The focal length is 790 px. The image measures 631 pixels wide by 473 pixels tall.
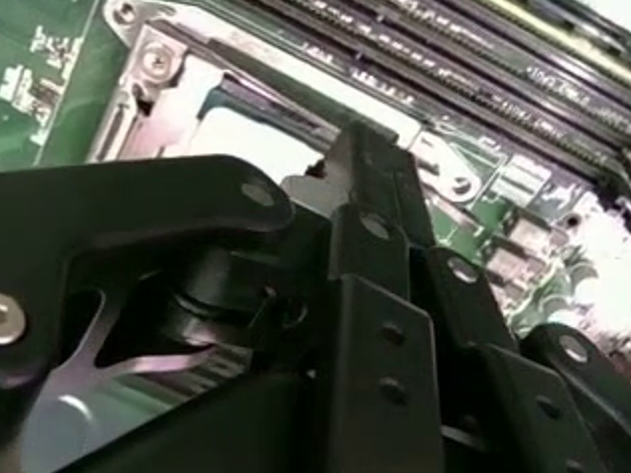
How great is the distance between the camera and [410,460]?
76mm

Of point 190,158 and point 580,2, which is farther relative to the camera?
point 580,2

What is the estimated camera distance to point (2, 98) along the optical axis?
0.201 m

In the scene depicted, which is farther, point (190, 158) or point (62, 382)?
point (190, 158)

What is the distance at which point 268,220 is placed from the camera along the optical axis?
0.112m

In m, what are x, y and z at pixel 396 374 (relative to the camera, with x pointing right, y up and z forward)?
(0.009, -0.015, 0.087)

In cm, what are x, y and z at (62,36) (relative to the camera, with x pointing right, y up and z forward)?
(-6.1, 4.9, 19.1)

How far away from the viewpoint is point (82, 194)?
0.097m

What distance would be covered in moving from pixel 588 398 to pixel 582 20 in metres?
0.100

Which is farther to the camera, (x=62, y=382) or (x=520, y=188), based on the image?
(x=520, y=188)

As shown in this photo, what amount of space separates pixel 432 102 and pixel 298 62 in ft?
0.110

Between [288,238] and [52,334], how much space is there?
0.157 feet

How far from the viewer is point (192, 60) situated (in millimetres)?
185

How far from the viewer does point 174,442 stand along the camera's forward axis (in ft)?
0.249

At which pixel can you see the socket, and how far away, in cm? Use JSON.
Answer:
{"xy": [154, 72], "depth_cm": 18.9}

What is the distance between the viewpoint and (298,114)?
192mm

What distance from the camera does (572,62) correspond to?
0.183 m

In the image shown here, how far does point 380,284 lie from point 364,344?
0.020 m
